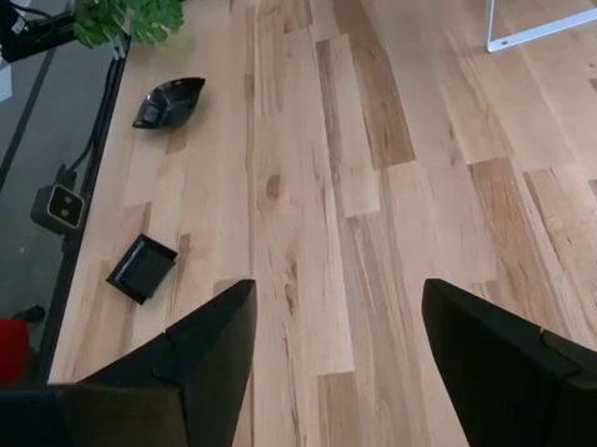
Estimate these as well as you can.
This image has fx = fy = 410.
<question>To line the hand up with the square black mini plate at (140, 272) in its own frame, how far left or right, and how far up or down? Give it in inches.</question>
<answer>Left by 7.4 in, then down by 5.6 in.</answer>
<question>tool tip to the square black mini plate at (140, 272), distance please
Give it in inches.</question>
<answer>14.5 in.</answer>
